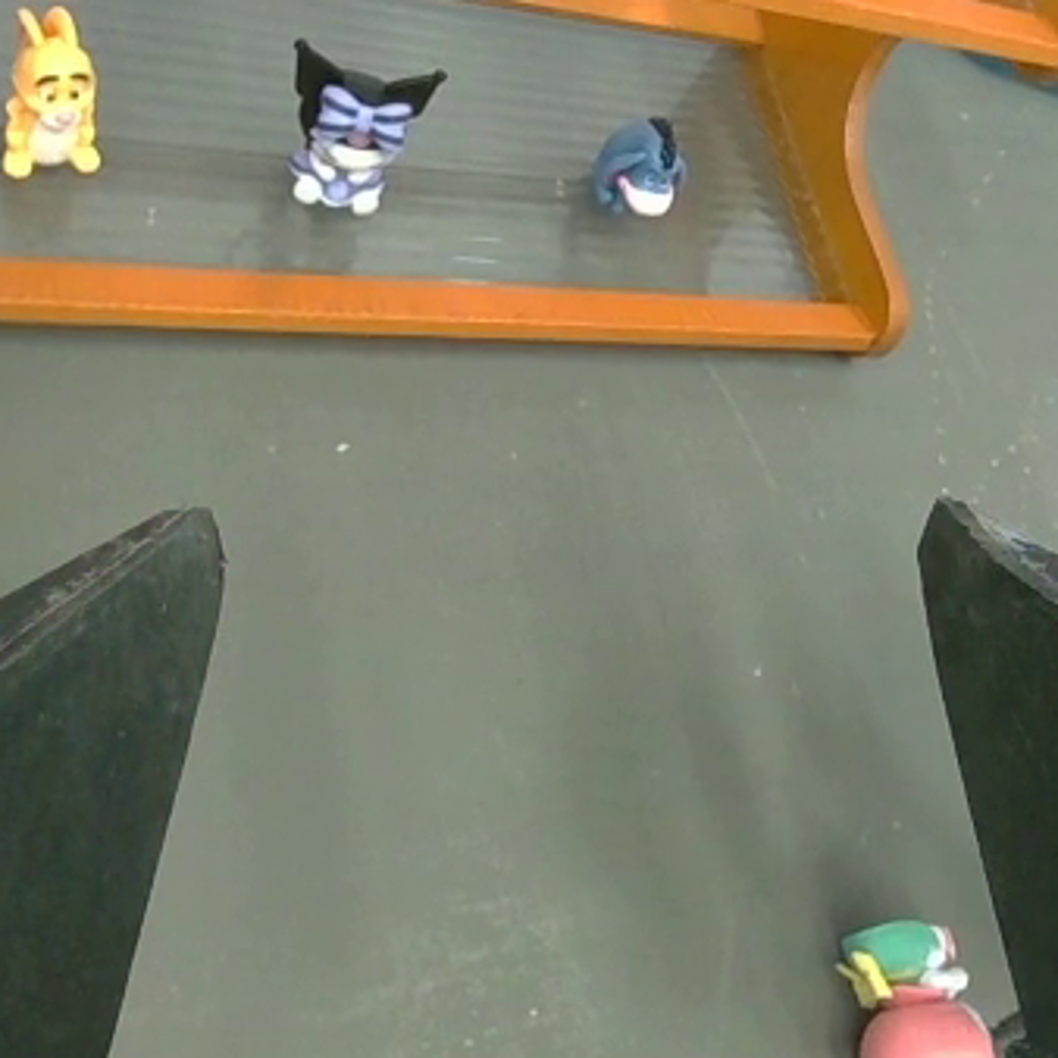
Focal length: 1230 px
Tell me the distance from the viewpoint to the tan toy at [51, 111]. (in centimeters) The camera is 37.6 centimeters from the tan toy at [51, 111].
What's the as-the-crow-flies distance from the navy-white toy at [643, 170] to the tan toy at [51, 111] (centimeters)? I'd say 21.2 centimeters.
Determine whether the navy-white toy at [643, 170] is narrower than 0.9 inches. no
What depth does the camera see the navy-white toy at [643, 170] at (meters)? 0.472 meters, roughly.
